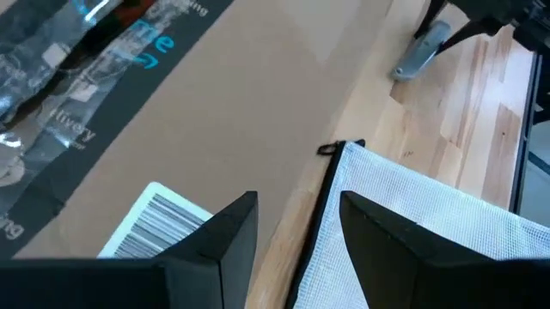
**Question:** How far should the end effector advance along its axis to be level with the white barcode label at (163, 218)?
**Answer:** 2.4 cm

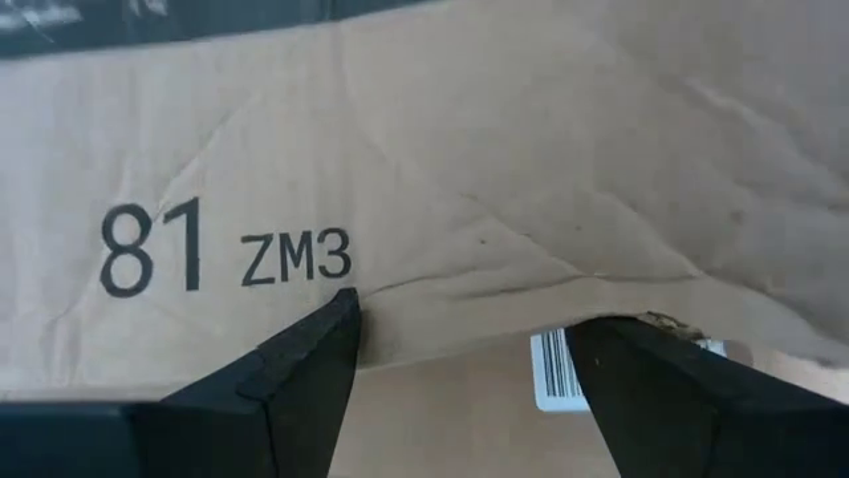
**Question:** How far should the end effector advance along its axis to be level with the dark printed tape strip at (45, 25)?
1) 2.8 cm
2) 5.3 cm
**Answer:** 2

